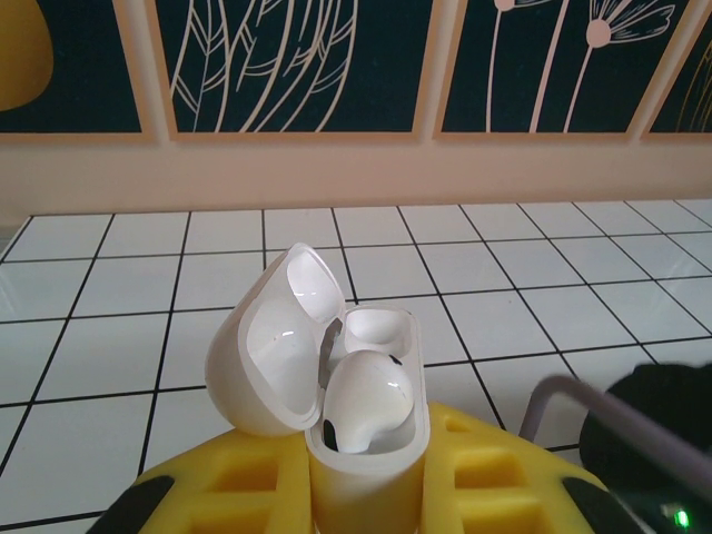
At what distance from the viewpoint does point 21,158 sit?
1.748 feet

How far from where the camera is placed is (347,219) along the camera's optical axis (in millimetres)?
628

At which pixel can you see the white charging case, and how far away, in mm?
(366, 478), 66 mm

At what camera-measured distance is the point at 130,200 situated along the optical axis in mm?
593

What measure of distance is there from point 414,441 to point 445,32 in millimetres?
574

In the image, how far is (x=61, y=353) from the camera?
16.20 inches

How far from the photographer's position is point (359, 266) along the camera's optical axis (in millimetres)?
548

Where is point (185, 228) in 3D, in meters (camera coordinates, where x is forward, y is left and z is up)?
(0.581, 0.223, 0.054)

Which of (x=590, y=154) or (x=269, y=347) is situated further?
(x=590, y=154)

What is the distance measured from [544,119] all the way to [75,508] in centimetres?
69.6

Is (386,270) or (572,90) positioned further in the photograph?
(572,90)

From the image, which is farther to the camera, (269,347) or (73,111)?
(73,111)

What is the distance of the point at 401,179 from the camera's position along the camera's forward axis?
65.3 centimetres

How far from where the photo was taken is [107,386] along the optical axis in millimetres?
388

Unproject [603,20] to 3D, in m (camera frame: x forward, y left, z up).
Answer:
(0.564, -0.324, 0.323)

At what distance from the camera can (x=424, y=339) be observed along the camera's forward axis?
1.511 feet

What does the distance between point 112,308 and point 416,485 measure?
18.58 inches

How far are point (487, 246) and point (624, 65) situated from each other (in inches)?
12.59
